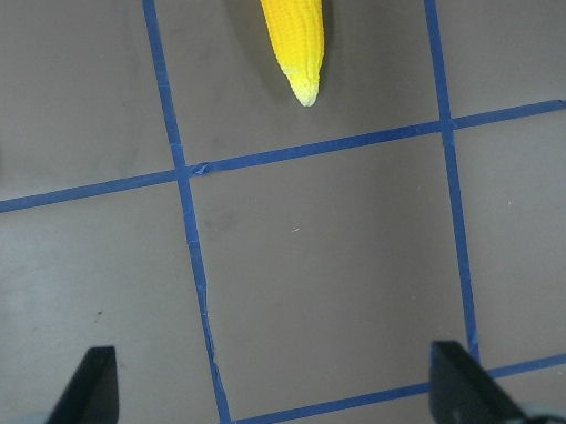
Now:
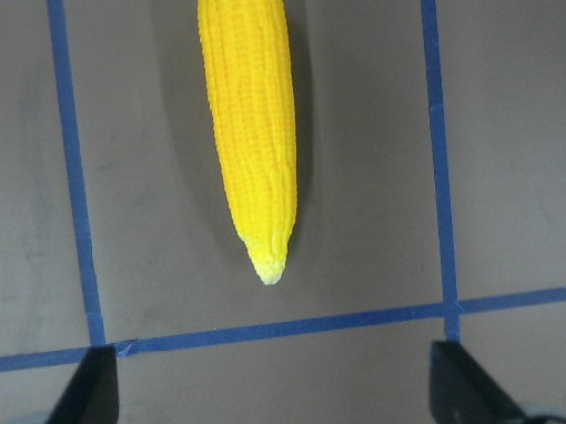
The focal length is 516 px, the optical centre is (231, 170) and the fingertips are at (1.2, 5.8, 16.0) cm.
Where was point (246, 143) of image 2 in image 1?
out of view
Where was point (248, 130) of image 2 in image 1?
out of view
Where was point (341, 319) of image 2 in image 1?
[362, 137]
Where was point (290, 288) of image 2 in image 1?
[322, 115]
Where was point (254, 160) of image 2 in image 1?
[292, 3]
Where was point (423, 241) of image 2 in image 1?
[421, 73]
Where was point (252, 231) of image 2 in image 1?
[292, 61]
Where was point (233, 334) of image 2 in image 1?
[281, 154]
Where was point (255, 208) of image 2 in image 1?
[294, 41]
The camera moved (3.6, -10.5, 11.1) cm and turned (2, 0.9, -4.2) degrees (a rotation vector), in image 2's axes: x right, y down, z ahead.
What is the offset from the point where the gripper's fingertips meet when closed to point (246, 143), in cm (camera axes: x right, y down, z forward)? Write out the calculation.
In image 1: out of view, so can't triangulate
Estimated depth ≈ 29.3 cm
Right of the camera = (x − centre x) × depth ÷ focal length = (246 − 231) × 29.3 ÷ 516 = 0.9 cm
Down from the camera = (y − centre y) × depth ÷ focal length = (143 − 170) × 29.3 ÷ 516 = -1.5 cm
From the fingertips = (right, down, depth) − fingertips = (0.9, -1.5, 29.3) − (1.2, 5.8, 16.0) = (-0.3, -7.3, 13.3) cm
Is that point where the fingertips would close? no
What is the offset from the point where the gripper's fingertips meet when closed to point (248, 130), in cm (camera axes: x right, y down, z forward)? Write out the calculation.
In image 1: out of view, so can't triangulate
Estimated depth ≈ 29.2 cm
Right of the camera = (x − centre x) × depth ÷ focal length = (248 − 231) × 29.2 ÷ 516 = 1.0 cm
Down from the camera = (y − centre y) × depth ÷ focal length = (130 − 170) × 29.2 ÷ 516 = -2.3 cm
From the fingertips = (right, down, depth) − fingertips = (1.0, -2.3, 29.2) − (1.2, 5.8, 16.0) = (-0.2, -8.1, 13.2) cm
Is that point where the fingertips would close? no
